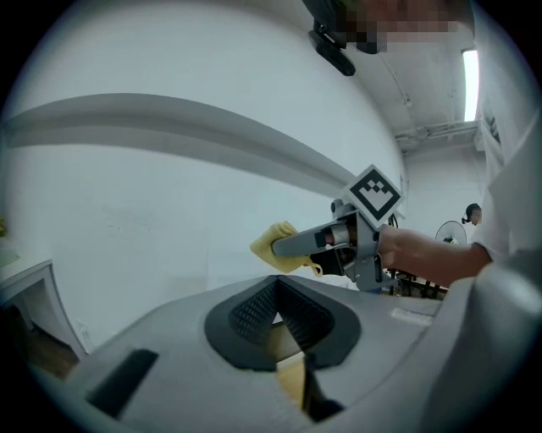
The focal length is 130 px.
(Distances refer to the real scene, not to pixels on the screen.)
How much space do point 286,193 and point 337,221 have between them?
560 millimetres

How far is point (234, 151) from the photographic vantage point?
1.824 ft

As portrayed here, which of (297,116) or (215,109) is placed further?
(297,116)

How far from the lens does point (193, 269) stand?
0.48 metres

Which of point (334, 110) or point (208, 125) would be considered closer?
point (208, 125)

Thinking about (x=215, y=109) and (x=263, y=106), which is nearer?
(x=215, y=109)

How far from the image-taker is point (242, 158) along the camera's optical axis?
0.58 metres

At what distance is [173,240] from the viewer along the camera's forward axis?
0.44m

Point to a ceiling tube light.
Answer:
(470,85)

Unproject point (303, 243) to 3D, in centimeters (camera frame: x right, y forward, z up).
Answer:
(4.3, 17.1, -3.9)

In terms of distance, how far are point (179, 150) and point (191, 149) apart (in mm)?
52

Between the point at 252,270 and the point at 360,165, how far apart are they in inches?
41.21

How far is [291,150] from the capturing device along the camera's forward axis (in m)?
0.63

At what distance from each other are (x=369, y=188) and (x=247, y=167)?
55.2 cm

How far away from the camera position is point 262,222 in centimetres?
63.3

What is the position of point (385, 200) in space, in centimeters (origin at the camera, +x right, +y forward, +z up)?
(14.1, 12.8, 1.8)

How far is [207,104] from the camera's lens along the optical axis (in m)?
0.34

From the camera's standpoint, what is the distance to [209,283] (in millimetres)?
509
